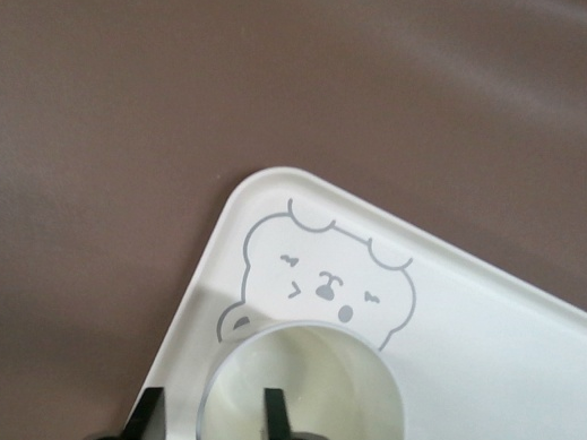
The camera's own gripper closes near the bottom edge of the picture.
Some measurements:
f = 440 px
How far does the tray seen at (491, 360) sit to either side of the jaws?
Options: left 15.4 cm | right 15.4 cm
right 15.4 cm
